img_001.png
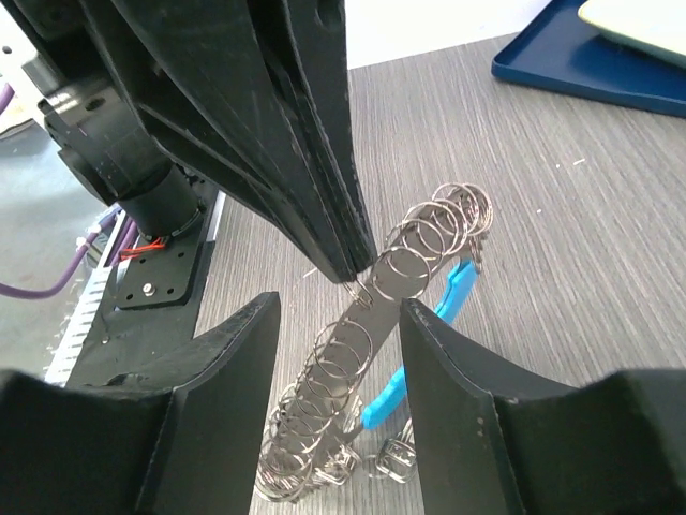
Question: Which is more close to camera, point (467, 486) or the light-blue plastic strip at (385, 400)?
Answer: point (467, 486)

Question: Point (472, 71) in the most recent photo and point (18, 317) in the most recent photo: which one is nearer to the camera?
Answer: point (18, 317) in the most recent photo

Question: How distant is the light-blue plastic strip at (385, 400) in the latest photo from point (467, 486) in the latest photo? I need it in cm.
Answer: 16.7

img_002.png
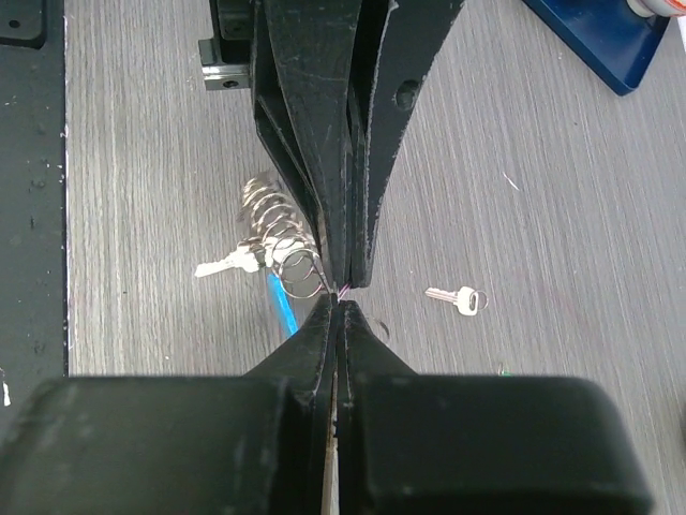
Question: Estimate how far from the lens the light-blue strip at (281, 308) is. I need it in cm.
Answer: 31.0

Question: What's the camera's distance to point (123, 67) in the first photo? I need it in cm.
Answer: 9.5

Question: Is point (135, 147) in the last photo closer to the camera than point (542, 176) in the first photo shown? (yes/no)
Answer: Yes

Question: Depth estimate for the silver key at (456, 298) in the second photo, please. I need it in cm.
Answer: 36.1

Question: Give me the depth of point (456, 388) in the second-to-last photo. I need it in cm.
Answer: 7.5

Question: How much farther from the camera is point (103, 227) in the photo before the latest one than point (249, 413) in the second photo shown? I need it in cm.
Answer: 41.4

